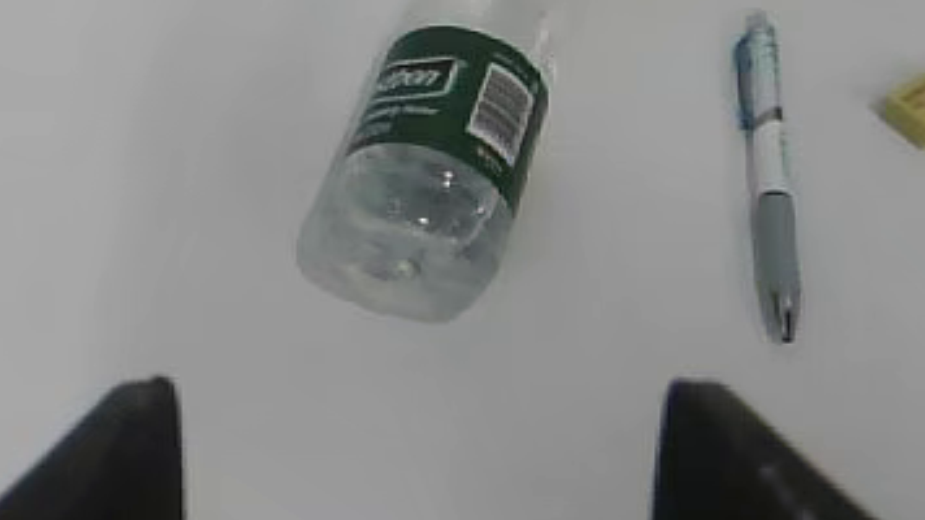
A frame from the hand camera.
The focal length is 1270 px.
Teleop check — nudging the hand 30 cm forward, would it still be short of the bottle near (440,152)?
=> Nope
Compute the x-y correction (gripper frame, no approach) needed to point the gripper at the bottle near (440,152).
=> Move 1.2 cm right and 6.9 cm down.
